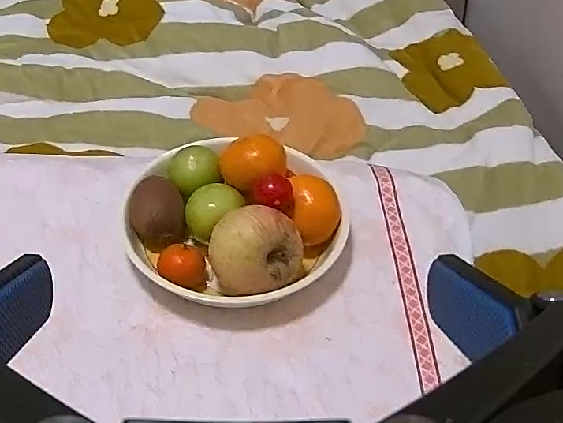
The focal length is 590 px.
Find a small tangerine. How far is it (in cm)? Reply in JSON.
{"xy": [181, 265], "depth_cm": 45.4}
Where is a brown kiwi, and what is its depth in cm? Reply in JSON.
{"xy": [158, 212], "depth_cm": 49.3}
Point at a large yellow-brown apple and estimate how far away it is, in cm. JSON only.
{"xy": [256, 249], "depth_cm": 42.3}
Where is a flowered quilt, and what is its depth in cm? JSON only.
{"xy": [109, 46], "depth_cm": 109.9}
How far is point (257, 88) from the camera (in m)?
1.015
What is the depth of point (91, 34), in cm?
113.7
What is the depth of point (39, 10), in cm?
121.0
